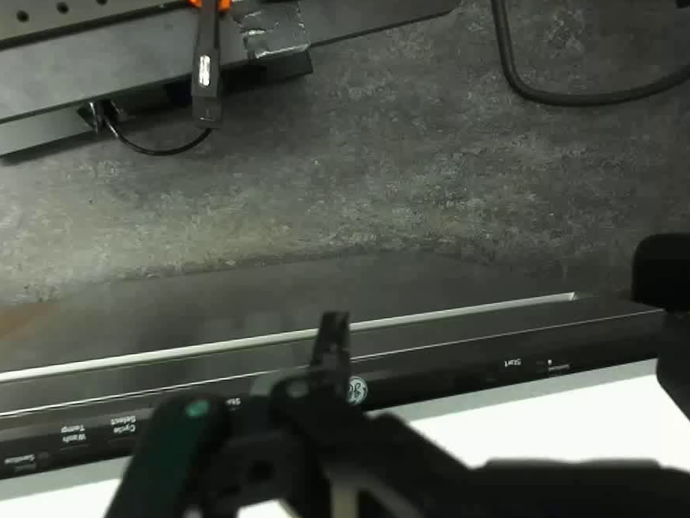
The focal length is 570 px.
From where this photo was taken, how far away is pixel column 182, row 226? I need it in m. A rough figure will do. 1.15
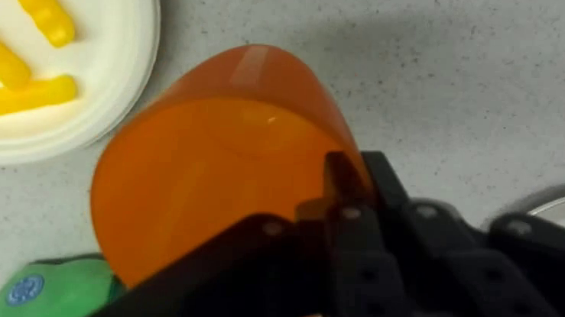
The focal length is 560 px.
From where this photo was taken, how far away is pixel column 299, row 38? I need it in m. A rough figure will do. 0.28
